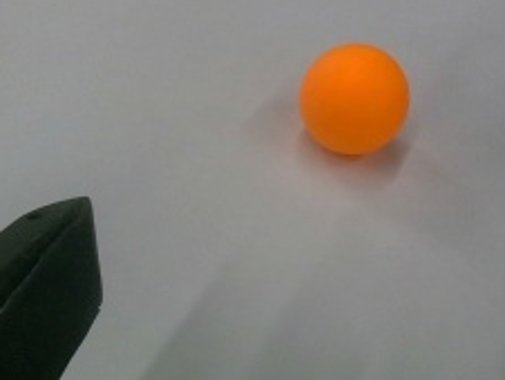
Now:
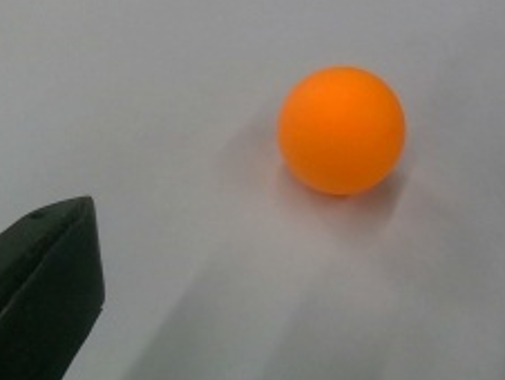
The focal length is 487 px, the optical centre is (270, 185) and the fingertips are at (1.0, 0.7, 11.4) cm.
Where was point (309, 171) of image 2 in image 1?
[327, 133]
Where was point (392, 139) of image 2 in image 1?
[399, 105]
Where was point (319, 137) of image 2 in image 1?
[337, 101]
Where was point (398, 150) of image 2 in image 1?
[404, 115]
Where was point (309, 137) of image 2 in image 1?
[328, 104]
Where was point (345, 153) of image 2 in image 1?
[358, 114]
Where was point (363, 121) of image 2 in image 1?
[374, 90]
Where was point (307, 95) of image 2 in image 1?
[326, 67]
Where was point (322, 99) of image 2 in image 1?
[340, 69]
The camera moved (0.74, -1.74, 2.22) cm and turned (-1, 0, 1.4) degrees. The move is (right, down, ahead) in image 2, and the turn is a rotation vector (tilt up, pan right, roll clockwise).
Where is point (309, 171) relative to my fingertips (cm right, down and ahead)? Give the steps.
Match in image 1: (327, 133)
Lens distortion: small
Corrected for the turn = (327, 133) rotated by (1, 0, -1.4) degrees = (326, 123)
Parallax in y = 123 − 171 = -48 px
Pixels from centre = 123 − 185 = -62 px
Depth = (focal length × move down − pixels from centre × move ahead) ÷ parallax = (487 × (-1.74) − (-62) × 2.22) ÷ (-48) = (-847.38 − (-137.64)) ÷ (-48) = -709.74 ÷ (-48) = 14.8 cm
Right of the camera = (x − centre x) × depth ÷ focal length = (309 − 270) × 14.8 ÷ 487 = 1.2 cm
Down from the camera = (y − centre y) × depth ÷ focal length = (171 − 185) × 14.8 ÷ 487 = -0.4 cm
From the fingertips = (right, down, depth) − fingertips = (1.2, -0.4, 14.8) − (1.0, 0.7, 11.4) = (0.2, -1.1, 3.4) cm
Between the fingers? no
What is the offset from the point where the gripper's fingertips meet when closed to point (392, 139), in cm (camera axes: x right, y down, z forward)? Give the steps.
Match in image 1: (399, 105)
Lens distortion: small
Corrected for the turn = (399, 105) rotated by (1, 0, -1.4) degrees = (397, 93)
Parallax in y = 93 − 139 = -46 px
Pixels from centre = 93 − 185 = -92 px
Depth = (focal length × move down − pixels from centre × move ahead) ÷ parallax = (487 × (-1.74) − (-92) × 2.22) ÷ (-46) = (-847.38 − (-204.24)) ÷ (-46) = -643.14 ÷ (-46) = 14.0 cm
Right of the camera = (x − centre x) × depth ÷ focal length = (392 − 270) × 14.0 ÷ 487 = 3.5 cm
Down from the camera = (y − centre y) × depth ÷ focal length = (139 − 185) × 14.0 ÷ 487 = -1.3 cm
From the fingertips = (right, down, depth) − fingertips = (3.5, -1.3, 14.0) − (1.0, 0.7, 11.4) = (2.5, -2.0, 2.6) cm
Between the fingers? no
